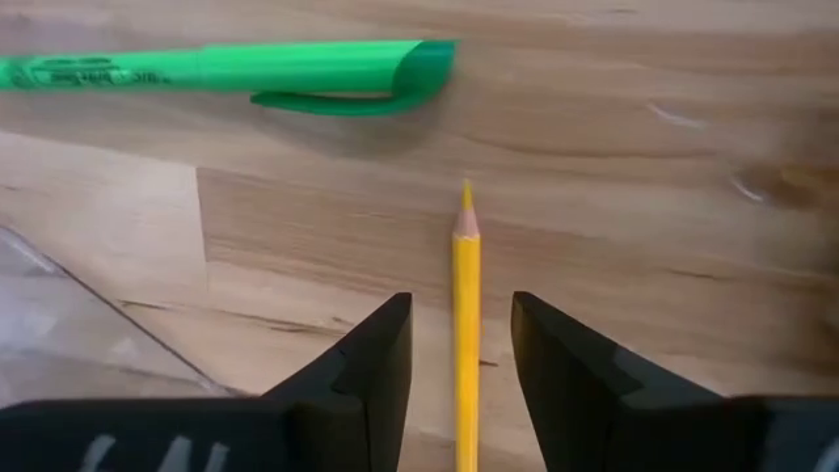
The yellow pencil seen at [466, 329] stays where it is. Does the green pen seen at [237, 68] need to move up or down in the image to get there?
Down.
Left or right: which way does the green pen seen at [237, 68] travel to reach the yellow pencil seen at [466, 329] in this shot?
Right.
